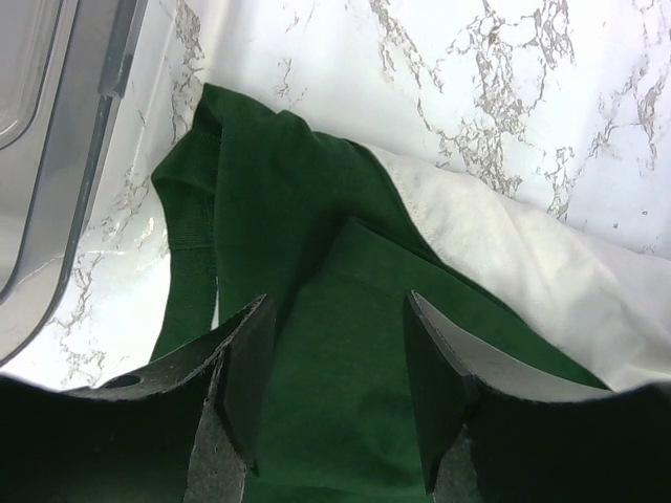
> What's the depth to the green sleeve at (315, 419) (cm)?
It's about 20.5 centimeters away.
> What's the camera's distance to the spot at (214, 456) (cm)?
About 8.0 centimeters.
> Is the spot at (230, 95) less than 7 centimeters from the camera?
No.
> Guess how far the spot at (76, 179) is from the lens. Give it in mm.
That's 106 millimeters.
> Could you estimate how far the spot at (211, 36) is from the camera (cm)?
That's 19.1 centimeters.
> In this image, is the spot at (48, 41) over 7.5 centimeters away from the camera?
Yes.
